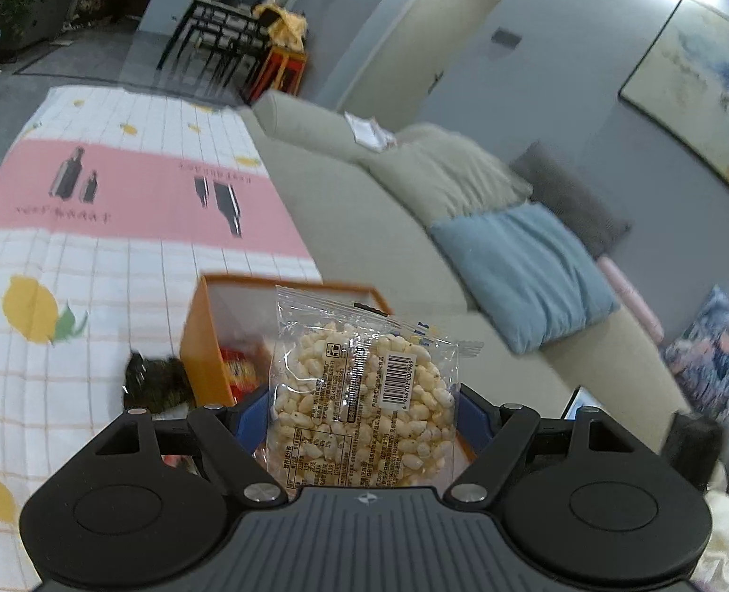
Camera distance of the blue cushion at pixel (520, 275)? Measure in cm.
79.3 cm
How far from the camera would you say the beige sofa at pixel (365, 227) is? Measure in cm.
80.3 cm
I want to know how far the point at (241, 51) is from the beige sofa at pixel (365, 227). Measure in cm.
327.1 cm
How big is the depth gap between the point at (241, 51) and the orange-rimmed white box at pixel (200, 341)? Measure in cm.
248.1 cm
